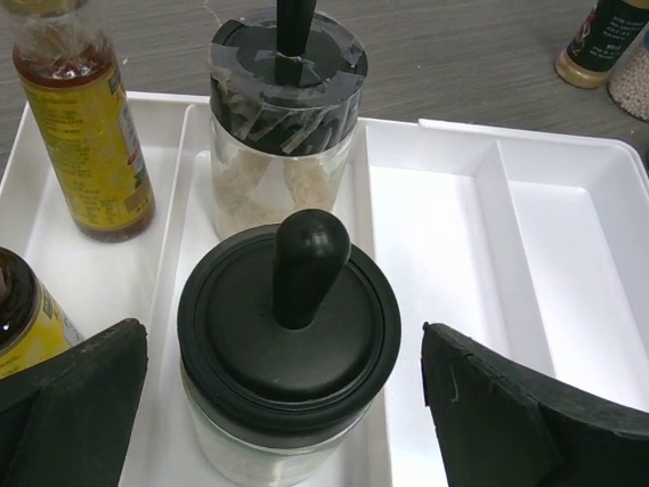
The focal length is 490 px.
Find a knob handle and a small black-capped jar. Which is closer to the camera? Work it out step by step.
Knob handle: at (314, 248), depth ≈ 9.8 cm
Small black-capped jar: at (283, 97), depth ≈ 17.8 cm
Depths: 9.8 < 17.8
Closer to the camera: knob handle
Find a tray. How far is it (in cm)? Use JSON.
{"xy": [504, 219], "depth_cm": 27.7}
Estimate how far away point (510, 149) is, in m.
0.296
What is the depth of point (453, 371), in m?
0.122
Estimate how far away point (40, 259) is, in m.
0.257
